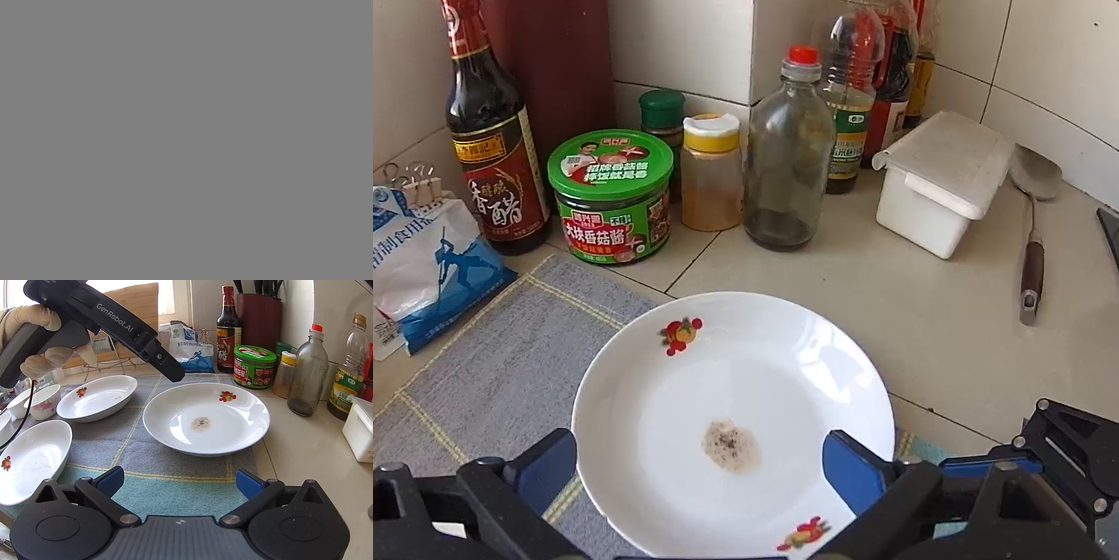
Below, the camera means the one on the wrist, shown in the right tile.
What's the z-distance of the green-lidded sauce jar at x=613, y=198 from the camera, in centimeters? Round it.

Estimated at 31 centimeters.

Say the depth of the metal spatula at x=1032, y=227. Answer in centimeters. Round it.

40 centimeters from the camera.

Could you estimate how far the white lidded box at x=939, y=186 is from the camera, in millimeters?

Roughly 330 millimeters from the viewpoint.

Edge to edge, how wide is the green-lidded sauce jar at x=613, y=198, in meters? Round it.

Just about 0.09 meters.

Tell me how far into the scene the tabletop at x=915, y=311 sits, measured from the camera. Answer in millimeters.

337 millimeters, roughly.

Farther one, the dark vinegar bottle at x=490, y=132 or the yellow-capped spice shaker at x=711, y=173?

My answer is the yellow-capped spice shaker.

